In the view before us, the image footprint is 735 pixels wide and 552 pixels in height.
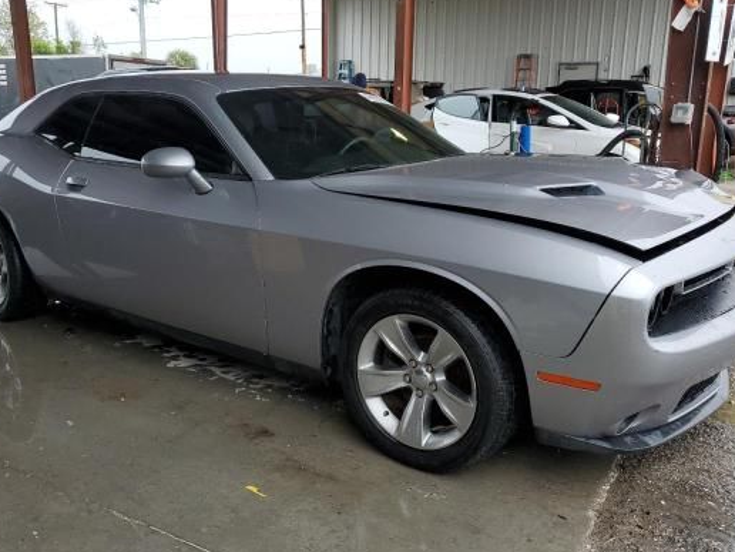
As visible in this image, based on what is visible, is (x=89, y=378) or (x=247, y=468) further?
(x=89, y=378)

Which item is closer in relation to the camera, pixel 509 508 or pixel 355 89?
pixel 509 508

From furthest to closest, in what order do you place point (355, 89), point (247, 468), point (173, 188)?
point (355, 89)
point (173, 188)
point (247, 468)

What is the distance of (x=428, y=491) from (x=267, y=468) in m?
0.61

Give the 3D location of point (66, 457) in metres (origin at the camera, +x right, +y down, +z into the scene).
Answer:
(-1.18, 0.71, 2.78)

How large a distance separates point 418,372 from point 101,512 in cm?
118

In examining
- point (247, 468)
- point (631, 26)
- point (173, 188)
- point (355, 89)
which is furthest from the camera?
point (631, 26)

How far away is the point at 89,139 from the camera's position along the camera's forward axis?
372 centimetres

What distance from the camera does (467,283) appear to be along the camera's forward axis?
240 cm

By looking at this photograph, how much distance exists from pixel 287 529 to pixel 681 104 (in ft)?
17.2

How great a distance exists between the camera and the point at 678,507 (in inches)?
98.4

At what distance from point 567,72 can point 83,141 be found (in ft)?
57.2

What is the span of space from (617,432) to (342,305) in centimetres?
109

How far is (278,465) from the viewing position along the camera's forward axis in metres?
2.74

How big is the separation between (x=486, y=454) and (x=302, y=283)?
94 cm

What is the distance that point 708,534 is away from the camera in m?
2.35

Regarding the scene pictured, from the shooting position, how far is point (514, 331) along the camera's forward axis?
234 cm

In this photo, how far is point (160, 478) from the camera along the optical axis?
2.63m

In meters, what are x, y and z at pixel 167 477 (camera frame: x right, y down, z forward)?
(-0.74, 0.74, 2.64)

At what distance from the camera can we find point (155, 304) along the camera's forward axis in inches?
134

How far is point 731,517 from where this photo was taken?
96.3 inches

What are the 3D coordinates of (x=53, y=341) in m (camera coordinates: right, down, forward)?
(-1.79, 0.37, 4.07)

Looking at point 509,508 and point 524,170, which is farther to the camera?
point 524,170
